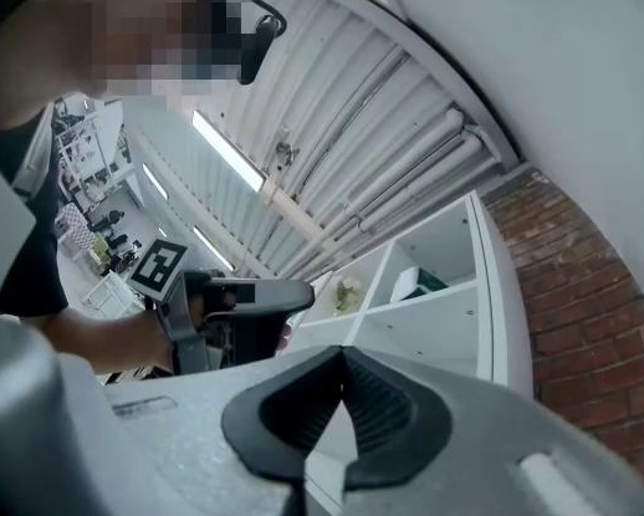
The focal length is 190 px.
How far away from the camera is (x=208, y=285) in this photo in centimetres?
16.5

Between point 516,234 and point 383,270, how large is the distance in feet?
1.91

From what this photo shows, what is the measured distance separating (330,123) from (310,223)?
1.13 m

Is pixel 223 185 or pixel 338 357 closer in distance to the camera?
pixel 338 357

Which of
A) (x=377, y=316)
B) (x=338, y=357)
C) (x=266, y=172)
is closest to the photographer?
(x=338, y=357)

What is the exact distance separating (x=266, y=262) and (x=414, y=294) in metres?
3.76

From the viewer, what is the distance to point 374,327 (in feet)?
1.38

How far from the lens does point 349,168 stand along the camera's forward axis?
1.61 meters

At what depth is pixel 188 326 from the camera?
136 mm

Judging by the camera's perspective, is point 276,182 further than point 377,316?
Yes

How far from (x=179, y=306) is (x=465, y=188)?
52.41 inches

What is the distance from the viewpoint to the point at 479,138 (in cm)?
66.0

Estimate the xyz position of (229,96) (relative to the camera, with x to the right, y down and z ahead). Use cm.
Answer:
(-109.7, -179.1, 162.0)

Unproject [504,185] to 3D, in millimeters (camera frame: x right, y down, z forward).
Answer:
(1008, -400, 723)

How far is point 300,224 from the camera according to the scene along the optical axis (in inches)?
85.74

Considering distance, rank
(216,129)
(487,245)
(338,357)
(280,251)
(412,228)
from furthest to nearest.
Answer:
1. (280,251)
2. (216,129)
3. (412,228)
4. (487,245)
5. (338,357)

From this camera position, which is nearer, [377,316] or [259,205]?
[377,316]

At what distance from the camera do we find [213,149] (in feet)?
7.82

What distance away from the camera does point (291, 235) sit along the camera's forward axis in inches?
109.21

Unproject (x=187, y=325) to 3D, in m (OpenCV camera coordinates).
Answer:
(-0.111, 0.055, 0.136)

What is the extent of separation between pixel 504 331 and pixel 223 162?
3210 mm

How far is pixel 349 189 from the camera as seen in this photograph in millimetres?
1749

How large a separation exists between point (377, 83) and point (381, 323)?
1573 millimetres
